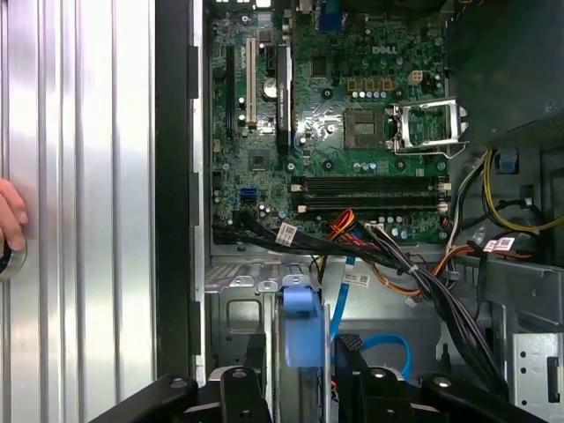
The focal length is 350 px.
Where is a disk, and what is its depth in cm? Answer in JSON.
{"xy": [300, 322], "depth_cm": 20.9}
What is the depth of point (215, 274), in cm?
28.1
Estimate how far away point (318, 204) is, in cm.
34.5
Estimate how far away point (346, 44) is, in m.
0.364
